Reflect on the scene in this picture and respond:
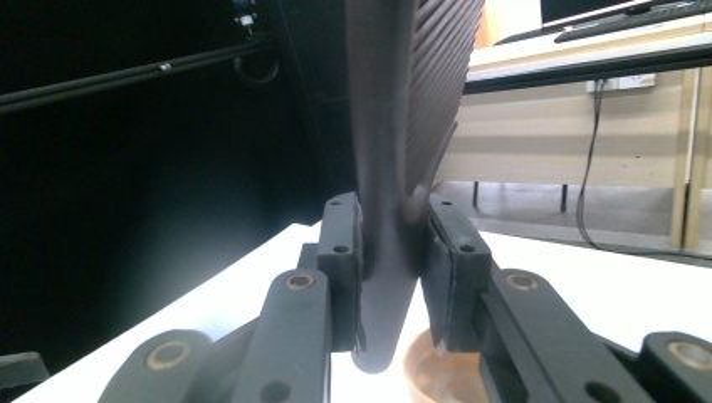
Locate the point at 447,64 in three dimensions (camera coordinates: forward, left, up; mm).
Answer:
(76, -19, 28)

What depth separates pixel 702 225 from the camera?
1.26 m

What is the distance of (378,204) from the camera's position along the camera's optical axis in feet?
0.25

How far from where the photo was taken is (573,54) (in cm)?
106.4

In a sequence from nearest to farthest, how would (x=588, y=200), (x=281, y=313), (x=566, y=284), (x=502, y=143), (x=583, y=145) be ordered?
1. (x=281, y=313)
2. (x=566, y=284)
3. (x=583, y=145)
4. (x=502, y=143)
5. (x=588, y=200)

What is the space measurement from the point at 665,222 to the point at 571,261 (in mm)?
1304

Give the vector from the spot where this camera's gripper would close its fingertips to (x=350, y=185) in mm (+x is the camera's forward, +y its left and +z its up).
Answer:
(1470, 32, 72)

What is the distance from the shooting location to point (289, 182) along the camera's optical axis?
1.59 m

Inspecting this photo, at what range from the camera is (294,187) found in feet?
5.27

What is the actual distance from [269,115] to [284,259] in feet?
3.56

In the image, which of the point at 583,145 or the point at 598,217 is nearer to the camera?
the point at 583,145

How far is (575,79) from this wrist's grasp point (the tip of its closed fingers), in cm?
96.5

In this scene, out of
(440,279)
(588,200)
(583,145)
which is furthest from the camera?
(588,200)

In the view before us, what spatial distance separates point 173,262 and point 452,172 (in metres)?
1.18

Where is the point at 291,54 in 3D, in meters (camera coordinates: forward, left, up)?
(1.420, 0.250, 0.570)

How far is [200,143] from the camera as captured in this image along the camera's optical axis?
130.7cm

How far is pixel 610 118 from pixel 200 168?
1396 millimetres

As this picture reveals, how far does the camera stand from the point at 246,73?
141.8 cm

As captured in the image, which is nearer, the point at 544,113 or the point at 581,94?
the point at 581,94

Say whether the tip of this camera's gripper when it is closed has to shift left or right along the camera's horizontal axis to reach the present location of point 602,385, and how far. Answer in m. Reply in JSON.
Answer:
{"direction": "right", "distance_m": 0.022}

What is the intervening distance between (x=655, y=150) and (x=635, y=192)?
0.35m

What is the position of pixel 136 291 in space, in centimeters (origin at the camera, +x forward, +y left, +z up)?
(120.5, 72.6, -30.1)

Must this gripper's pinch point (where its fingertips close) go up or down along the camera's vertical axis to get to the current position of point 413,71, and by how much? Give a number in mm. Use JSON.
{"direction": "up", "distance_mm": 28}

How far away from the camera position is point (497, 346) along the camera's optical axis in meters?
0.07

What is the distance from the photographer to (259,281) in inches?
19.38

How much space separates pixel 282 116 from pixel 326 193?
0.39m
